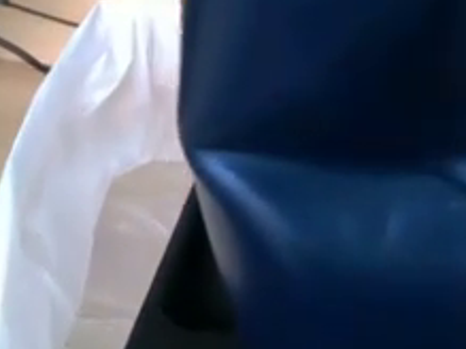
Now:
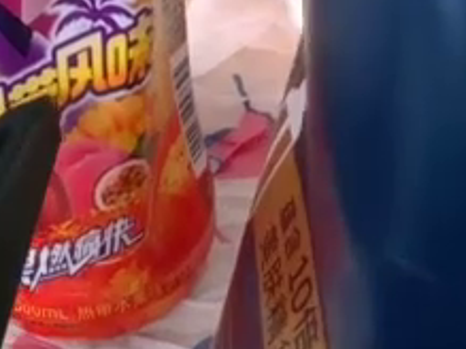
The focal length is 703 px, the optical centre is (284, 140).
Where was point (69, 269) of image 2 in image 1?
hidden
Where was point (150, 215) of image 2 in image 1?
hidden
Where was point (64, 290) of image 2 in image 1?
hidden
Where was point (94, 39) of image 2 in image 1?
hidden
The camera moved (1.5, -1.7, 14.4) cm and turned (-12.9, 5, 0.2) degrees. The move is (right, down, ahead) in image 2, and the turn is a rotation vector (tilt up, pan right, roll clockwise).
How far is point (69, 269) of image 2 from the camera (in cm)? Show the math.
In image 1: hidden, so can't triangulate
Depth ≈ 15.5 cm
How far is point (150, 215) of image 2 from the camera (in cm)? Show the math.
In image 1: hidden, so can't triangulate
Depth ≈ 15.6 cm
